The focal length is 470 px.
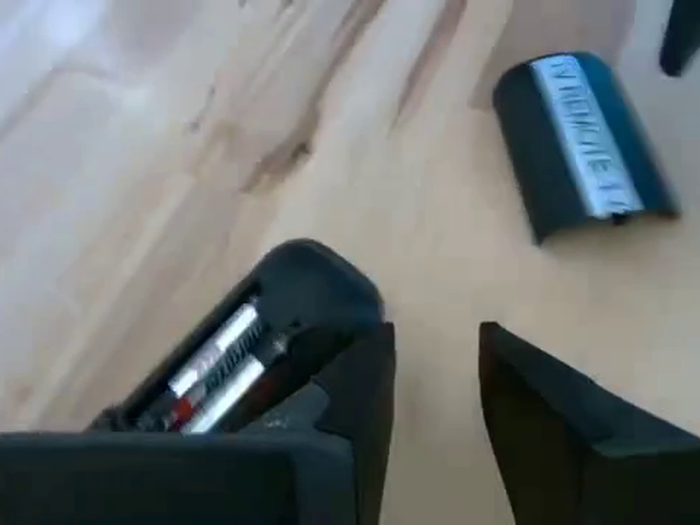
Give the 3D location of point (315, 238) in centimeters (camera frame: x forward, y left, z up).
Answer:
(15.5, 1.1, 0.8)

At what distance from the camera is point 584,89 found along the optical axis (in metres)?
0.14

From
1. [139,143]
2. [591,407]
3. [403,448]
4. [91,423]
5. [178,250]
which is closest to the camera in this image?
[591,407]

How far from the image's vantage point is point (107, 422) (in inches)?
4.92

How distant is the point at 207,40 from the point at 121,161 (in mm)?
68

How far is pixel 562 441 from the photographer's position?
0.201ft

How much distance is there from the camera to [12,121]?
214 mm

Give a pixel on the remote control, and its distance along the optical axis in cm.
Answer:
(239, 358), 12.2 cm

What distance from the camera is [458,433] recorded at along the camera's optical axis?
0.393 ft

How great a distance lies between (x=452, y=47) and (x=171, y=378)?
153 mm

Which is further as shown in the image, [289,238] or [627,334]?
[289,238]

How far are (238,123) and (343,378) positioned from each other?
0.450 ft

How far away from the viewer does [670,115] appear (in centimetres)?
14.9

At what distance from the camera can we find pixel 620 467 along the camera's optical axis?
0.05 meters

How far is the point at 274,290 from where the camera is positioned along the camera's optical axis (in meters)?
0.13

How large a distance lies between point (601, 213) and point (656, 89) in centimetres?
6.7

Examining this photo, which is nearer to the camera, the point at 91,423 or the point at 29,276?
the point at 91,423

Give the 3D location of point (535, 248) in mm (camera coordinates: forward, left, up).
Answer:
(138, -56, 4)
